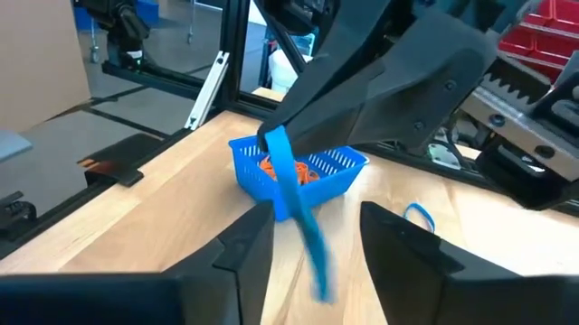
sideways move to the blue basket seen at 328,162: Right by 1.6 inches.
the blue basket seen at 328,162 forward separation from the jaw tips along the tool axis: 11.4 inches.
